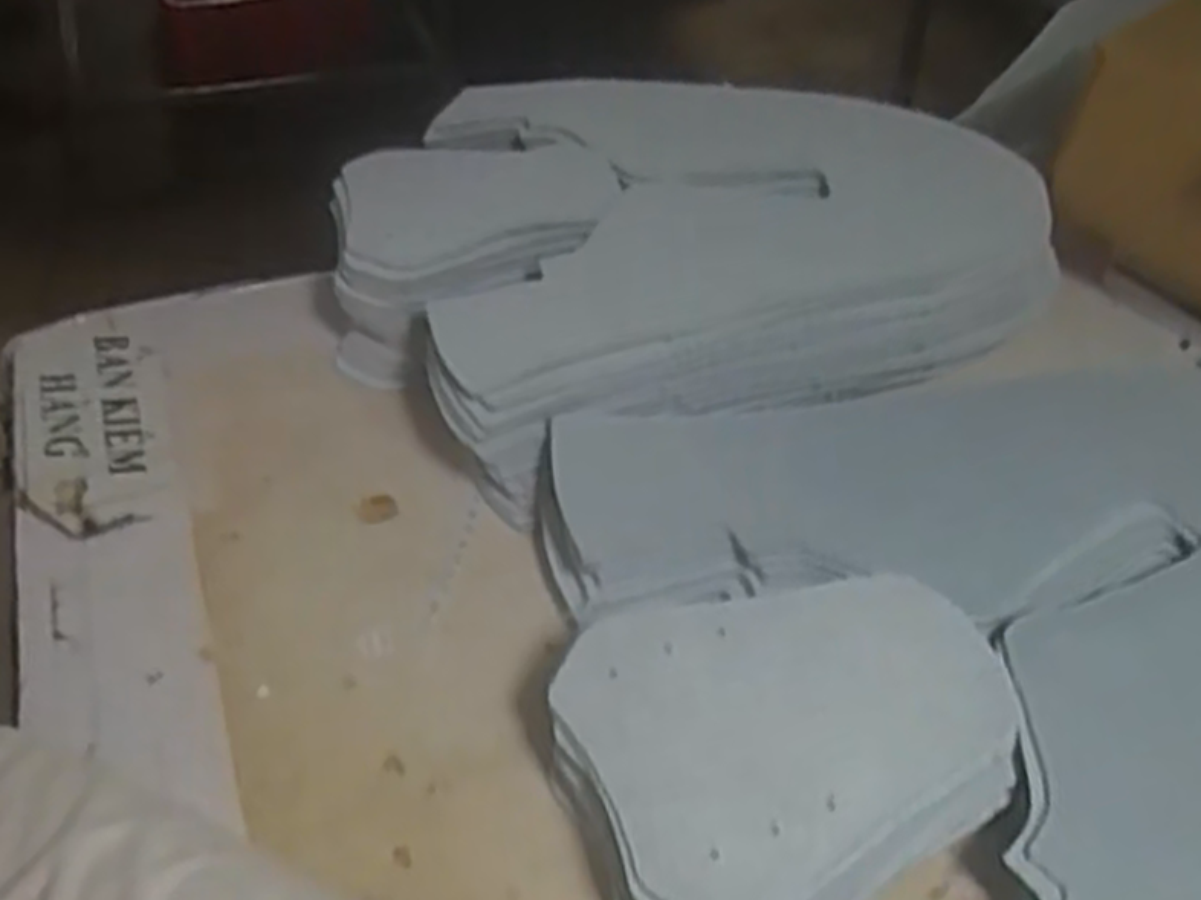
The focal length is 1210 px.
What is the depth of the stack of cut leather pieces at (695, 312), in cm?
50.1
